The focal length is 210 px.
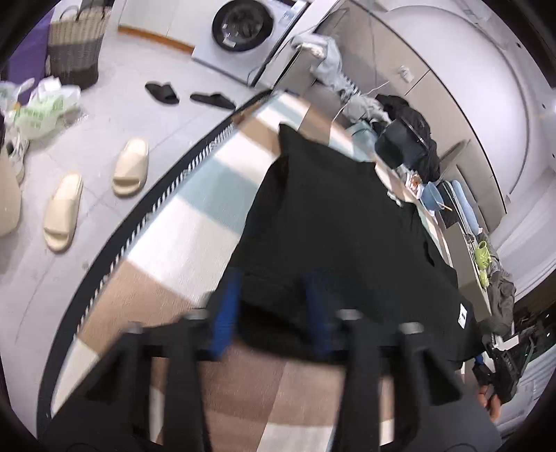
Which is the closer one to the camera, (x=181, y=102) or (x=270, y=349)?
(x=270, y=349)

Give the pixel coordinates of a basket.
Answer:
(76,45)

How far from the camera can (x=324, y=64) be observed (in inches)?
43.41

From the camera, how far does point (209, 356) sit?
0.06m

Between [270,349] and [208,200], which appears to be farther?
[208,200]

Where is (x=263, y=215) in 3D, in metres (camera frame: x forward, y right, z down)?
(0.178, -0.005, -0.005)

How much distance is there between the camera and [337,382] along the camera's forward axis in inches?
5.40

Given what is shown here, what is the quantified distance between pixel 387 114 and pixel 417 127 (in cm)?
58.7

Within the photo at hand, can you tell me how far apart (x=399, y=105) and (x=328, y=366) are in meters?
2.07

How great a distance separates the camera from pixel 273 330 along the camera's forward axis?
0.13m

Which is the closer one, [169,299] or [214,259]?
[169,299]

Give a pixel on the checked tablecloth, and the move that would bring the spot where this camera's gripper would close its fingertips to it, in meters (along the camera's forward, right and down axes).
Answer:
[194,225], offset (0.023, -0.057, -0.031)

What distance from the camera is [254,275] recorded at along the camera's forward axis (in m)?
0.14

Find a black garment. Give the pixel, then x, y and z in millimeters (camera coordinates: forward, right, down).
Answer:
[329, 216], at (207, 60, -5)

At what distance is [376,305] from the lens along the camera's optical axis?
0.556 ft

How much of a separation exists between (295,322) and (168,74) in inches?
68.18

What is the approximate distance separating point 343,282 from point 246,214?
4.06 inches

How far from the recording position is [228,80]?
1.51 m

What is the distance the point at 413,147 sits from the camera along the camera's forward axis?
3.177 ft

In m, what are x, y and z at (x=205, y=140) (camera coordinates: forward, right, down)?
(0.995, -0.326, -0.408)
